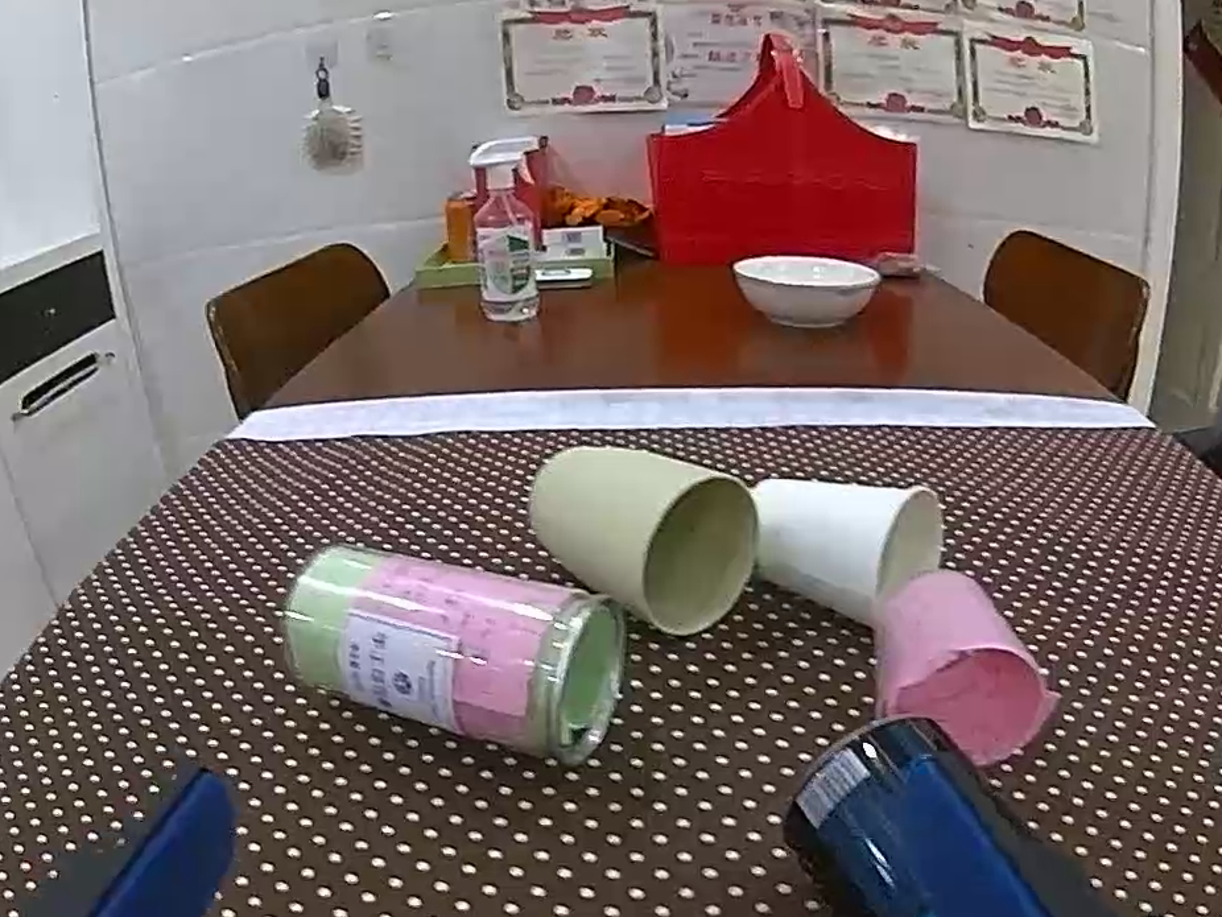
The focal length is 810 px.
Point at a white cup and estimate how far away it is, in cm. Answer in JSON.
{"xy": [846, 545], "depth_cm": 36.1}
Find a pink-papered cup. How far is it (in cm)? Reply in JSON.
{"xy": [956, 665], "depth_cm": 28.3}
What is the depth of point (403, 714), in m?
0.33
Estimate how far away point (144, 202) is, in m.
1.39
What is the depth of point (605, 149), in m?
1.31
